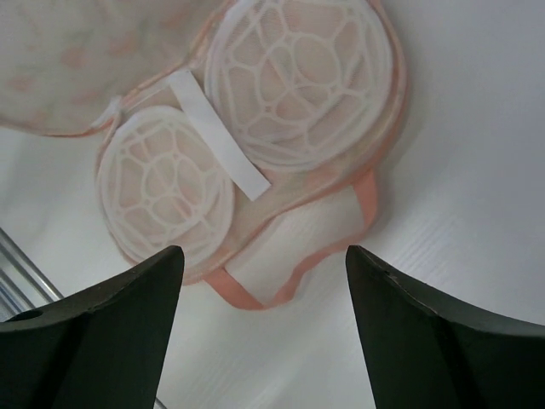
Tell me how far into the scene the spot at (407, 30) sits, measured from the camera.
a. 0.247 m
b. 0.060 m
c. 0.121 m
a.
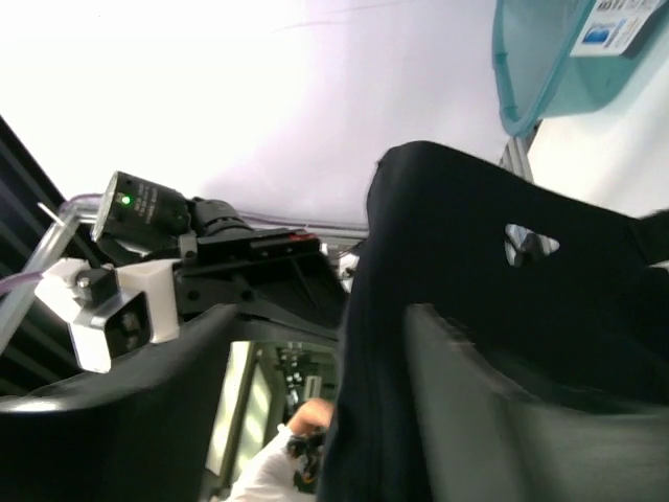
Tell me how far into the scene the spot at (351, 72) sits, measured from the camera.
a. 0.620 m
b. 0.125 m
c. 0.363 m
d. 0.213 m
a.
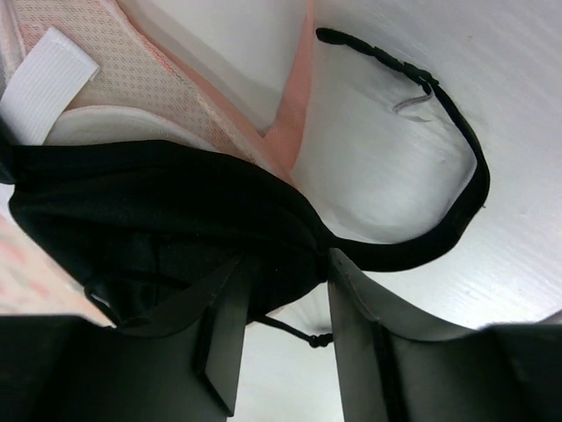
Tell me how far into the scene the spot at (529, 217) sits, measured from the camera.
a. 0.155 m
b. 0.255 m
a.
